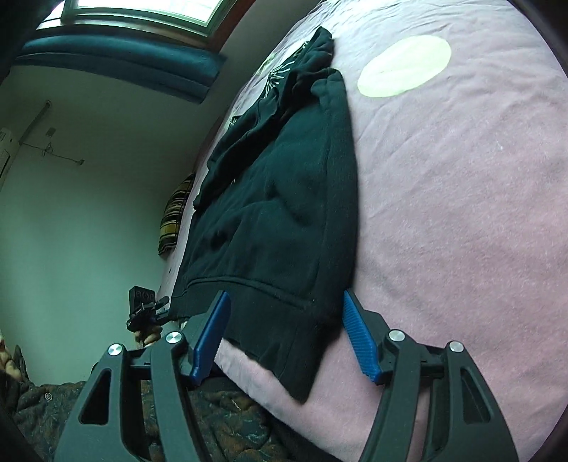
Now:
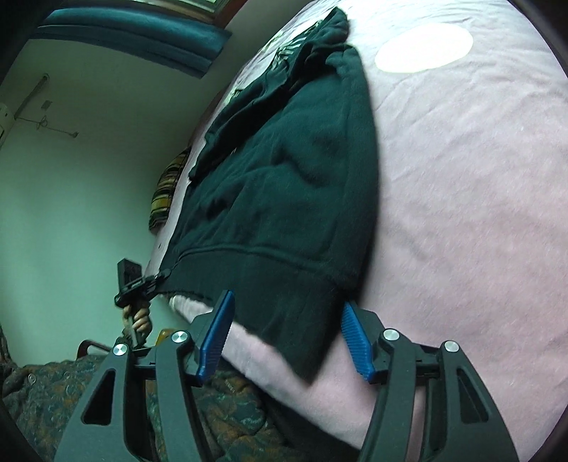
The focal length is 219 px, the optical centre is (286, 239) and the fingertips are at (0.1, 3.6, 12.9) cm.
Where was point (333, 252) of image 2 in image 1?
[316, 292]
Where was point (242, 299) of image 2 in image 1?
[243, 328]
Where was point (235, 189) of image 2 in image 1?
[234, 222]
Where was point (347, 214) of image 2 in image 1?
[325, 254]
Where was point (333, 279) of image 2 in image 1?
[316, 317]
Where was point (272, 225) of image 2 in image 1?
[266, 262]
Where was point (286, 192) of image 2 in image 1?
[277, 229]
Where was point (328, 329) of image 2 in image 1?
[314, 360]
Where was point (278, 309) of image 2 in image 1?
[273, 340]
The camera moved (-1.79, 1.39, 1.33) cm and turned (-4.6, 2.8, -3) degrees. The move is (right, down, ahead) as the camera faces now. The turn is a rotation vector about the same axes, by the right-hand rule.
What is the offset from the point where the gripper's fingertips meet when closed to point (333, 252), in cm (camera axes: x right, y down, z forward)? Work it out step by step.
Same point in image 1: (316, 292)
Lens distortion: small
Without the rotation = (316, 292) rotated by (4.6, -2.8, 3) degrees = (302, 275)
Disparity in x = 302 - 333 = -31 px
Pixels from centre = 302 - 286 = 16 px
Depth = (focal length * move right - pixels from centre * move ahead) / disparity = (219 * (-1.79) - 16 * 1.33) / (-31) = (-392.01 - 21.28) / (-31) = -413.29 / (-31) = 13.3 cm
Right of the camera = (x - centre x) * depth / focal length = (333 - 286) * 13.3 / 219 = 2.9 cm
Down from the camera = (y - centre y) * depth / focal length = (252 - 239) * 13.3 / 219 = 0.8 cm
From the fingertips = (right, down, depth) - fingertips = (2.9, 0.8, 13.3) - (0.1, 3.6, 12.9) = (2.8, -2.8, 0.4) cm
Is that point where the fingertips would close? no
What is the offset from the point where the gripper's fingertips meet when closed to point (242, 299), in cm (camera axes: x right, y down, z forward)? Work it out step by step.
Same point in image 1: (243, 328)
Lens distortion: too large to triangulate
Depth by eye ~ 19.1 cm
Right of the camera ~ -4.0 cm
Down from the camera ~ 5.4 cm
From the fingertips = (right, down, depth) - fingertips = (-4.0, 5.4, 19.1) - (0.1, 3.6, 12.9) = (-4.1, 1.8, 6.2) cm
Is that point where the fingertips would close? no
